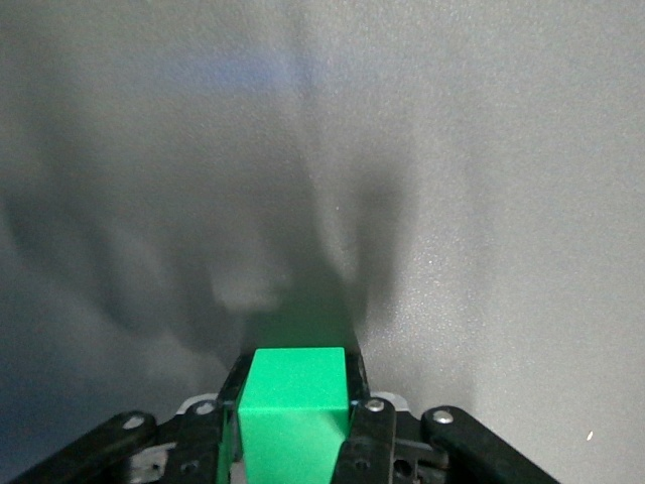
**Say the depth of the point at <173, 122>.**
12.2 centimeters.

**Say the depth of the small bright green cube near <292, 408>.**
11.9 centimeters.

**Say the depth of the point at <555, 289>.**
14.3 centimeters.

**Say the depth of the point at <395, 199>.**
13.1 centimeters.

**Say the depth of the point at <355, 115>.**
12.2 centimeters.

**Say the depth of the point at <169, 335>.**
14.7 centimeters.

